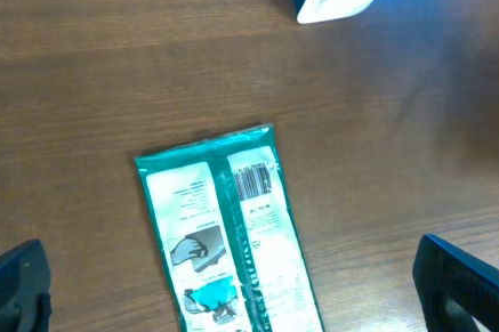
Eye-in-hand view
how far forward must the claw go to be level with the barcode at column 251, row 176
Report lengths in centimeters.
around 24.1 cm

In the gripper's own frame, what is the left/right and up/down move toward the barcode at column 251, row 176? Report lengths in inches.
0.7 in to the right / 5.3 in down

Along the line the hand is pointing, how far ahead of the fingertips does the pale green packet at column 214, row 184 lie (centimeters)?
around 22.9 cm

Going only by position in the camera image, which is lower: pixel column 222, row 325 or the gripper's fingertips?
pixel column 222, row 325

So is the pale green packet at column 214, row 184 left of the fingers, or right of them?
left

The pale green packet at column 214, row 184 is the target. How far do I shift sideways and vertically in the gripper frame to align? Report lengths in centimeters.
2.0 cm to the left / 13.6 cm down

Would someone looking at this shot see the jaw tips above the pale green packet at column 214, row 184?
no

